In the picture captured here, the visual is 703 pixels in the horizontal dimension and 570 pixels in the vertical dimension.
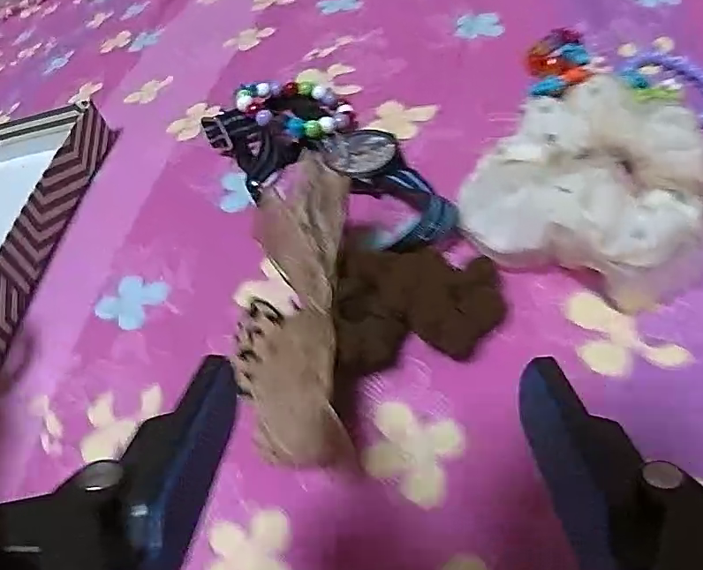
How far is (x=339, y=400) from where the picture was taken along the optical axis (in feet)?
0.71

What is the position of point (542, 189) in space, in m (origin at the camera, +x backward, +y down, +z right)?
(-0.211, -0.038, 0.078)

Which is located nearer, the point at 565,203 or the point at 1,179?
the point at 565,203

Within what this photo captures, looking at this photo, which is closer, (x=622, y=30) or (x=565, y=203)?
(x=565, y=203)

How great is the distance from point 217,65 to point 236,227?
185mm

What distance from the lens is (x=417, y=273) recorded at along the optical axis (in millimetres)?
210

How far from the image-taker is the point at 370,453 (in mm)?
200

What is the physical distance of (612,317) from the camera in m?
0.20

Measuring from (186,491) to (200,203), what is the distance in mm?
244

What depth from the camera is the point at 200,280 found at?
0.27 meters

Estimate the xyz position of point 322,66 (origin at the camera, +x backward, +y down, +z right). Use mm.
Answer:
(-357, -151, -21)

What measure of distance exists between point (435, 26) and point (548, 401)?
1.079 ft

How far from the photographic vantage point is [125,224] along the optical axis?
1.019 feet

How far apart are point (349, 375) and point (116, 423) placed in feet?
0.37

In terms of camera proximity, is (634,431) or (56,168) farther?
(56,168)

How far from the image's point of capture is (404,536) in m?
0.18

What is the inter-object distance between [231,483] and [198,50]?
364mm

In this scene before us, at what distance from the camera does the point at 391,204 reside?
268 millimetres

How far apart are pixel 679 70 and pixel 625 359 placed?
0.20 meters

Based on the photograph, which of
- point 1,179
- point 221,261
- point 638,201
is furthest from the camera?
point 1,179

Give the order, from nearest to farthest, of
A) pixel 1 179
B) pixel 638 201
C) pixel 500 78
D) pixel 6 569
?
pixel 6 569
pixel 638 201
pixel 500 78
pixel 1 179

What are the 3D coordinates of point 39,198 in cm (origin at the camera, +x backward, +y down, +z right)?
(-29.8, -5.0, -19.6)

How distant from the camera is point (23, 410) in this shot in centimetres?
24.9
